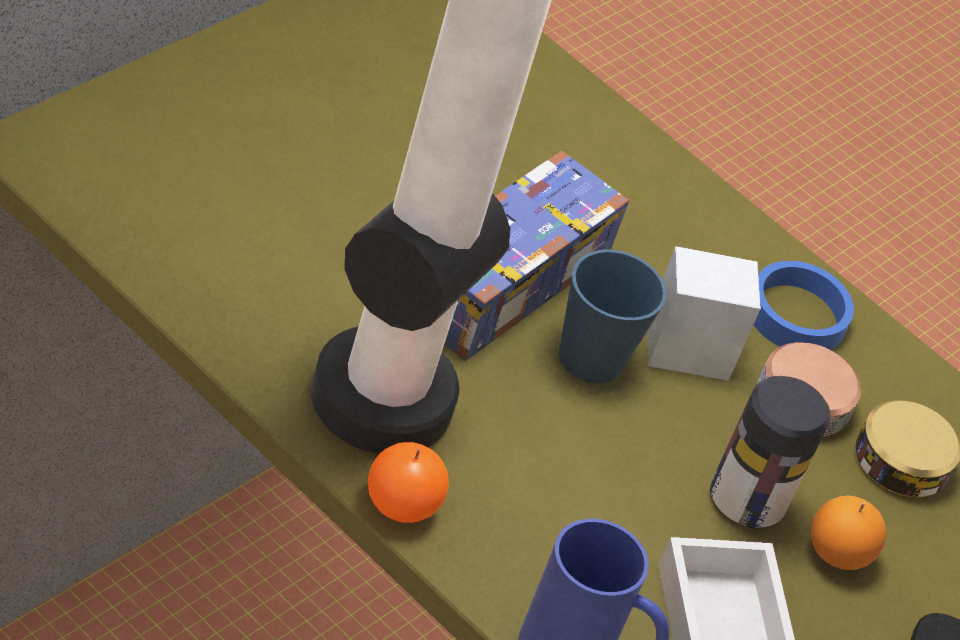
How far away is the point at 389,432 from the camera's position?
2076 mm

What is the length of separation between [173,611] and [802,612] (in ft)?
3.527

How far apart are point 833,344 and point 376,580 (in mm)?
926

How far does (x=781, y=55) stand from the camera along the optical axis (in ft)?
12.932

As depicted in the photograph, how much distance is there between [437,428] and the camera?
82.63 inches

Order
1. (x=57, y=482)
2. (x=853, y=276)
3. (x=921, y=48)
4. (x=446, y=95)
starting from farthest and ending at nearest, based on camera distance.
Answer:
1. (x=921, y=48)
2. (x=853, y=276)
3. (x=57, y=482)
4. (x=446, y=95)

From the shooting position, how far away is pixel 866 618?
209.8 centimetres

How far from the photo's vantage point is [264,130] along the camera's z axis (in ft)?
7.654

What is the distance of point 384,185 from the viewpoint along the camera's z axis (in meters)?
2.319

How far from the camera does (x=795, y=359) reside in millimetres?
2235

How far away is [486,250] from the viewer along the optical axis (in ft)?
6.553

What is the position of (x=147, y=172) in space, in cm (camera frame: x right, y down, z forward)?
(-28.9, -12.8, 226.1)

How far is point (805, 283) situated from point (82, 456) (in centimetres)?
85.5

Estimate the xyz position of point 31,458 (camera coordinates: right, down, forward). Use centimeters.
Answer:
(-46.4, 14.3, 269.9)

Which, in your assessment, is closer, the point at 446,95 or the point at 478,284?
the point at 446,95

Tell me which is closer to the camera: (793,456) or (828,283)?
(793,456)

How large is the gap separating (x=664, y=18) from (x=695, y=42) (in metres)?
0.064

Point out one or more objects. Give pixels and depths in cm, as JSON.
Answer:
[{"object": "can", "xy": [769, 451], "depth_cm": 206.8}]
